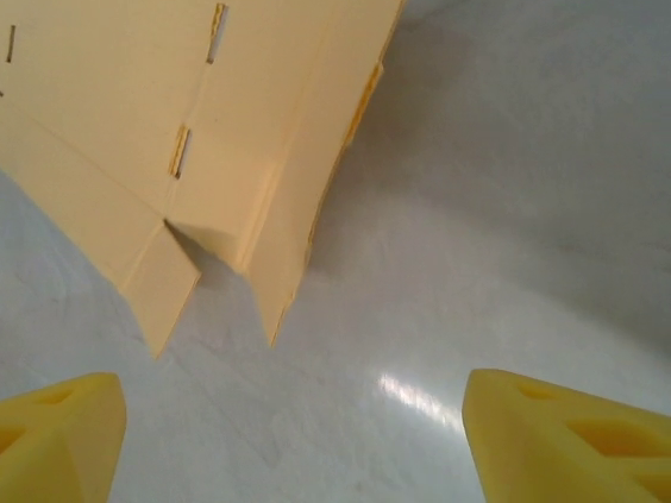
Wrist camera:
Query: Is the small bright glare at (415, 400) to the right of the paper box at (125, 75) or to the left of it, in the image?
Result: right
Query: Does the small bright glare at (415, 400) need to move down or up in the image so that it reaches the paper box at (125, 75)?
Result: up
